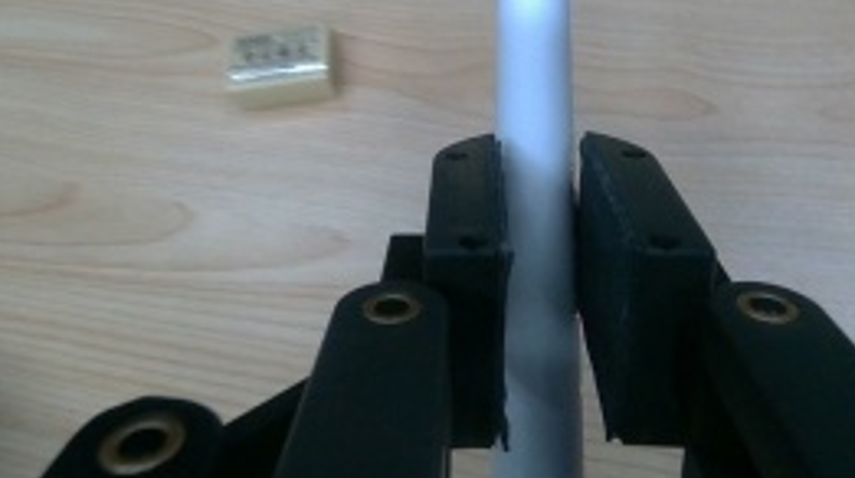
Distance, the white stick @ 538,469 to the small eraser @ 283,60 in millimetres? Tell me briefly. Roughly 165 mm in a straight line.
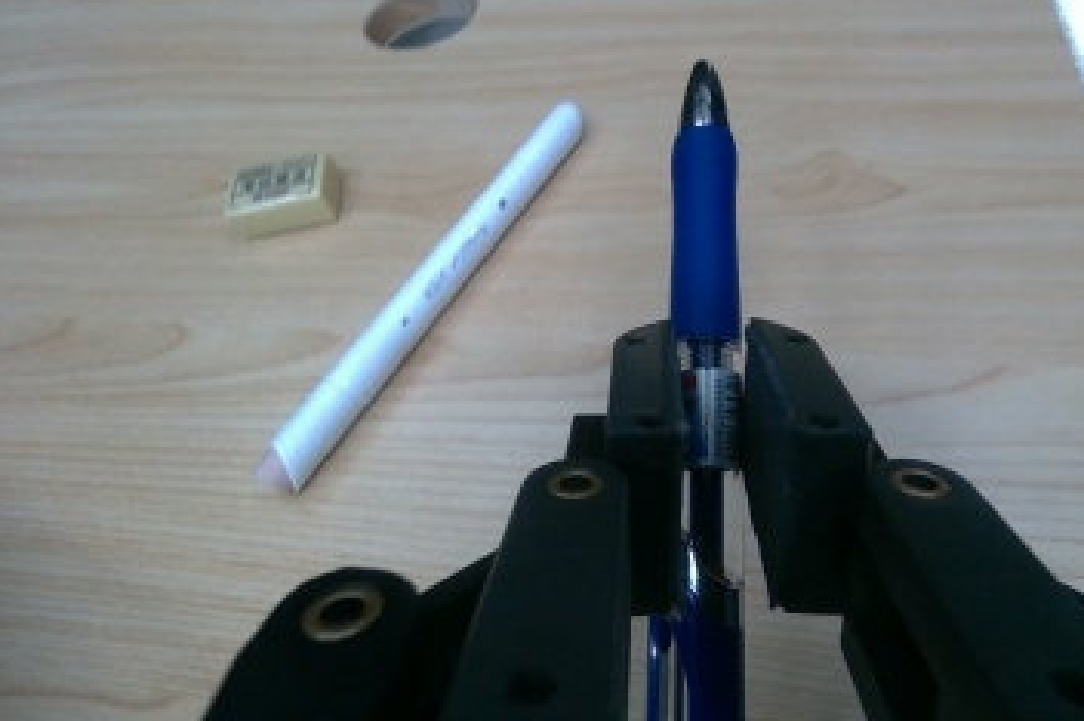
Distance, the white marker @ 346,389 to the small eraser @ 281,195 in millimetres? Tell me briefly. Roughly 82 mm in a straight line.
